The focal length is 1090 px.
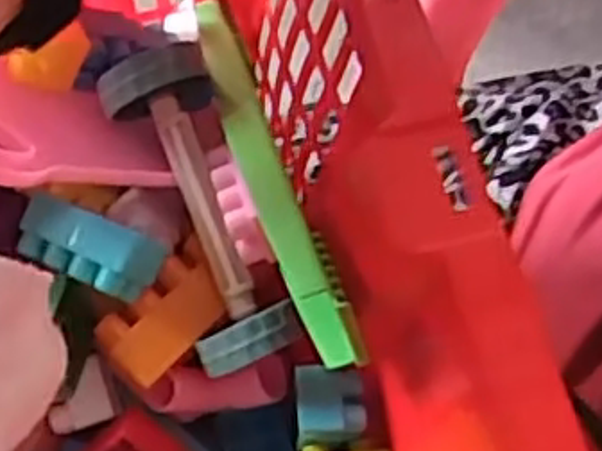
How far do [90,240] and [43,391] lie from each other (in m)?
0.10

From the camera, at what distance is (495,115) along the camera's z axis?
531 mm

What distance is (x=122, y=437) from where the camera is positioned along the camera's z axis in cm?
36.6

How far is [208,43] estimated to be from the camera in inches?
15.72

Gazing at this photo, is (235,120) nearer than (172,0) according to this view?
Yes

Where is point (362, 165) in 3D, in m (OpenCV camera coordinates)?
(0.017, -0.016, 0.299)

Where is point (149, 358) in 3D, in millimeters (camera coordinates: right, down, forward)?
(-51, 45, 366)

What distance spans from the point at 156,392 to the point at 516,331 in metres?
0.12

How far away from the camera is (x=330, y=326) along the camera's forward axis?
0.32 metres

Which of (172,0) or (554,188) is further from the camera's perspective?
(554,188)

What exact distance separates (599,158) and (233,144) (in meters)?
0.20

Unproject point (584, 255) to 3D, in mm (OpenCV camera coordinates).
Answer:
(115, 12, 457)

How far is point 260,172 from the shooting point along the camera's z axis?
35.8 cm

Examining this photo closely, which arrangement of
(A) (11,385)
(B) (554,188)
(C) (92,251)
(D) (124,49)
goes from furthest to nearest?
(B) (554,188), (D) (124,49), (C) (92,251), (A) (11,385)

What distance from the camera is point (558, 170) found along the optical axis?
0.50 meters

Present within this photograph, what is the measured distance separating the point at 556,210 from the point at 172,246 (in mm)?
183

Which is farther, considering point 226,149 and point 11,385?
point 226,149

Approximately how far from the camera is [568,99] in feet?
1.74

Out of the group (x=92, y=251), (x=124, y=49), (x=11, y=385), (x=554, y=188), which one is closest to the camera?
(x=11, y=385)

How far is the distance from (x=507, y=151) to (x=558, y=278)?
3.15 inches

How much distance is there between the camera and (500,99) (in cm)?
53.5

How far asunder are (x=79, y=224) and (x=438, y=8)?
23.4 centimetres

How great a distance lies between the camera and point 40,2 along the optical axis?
25.5 centimetres
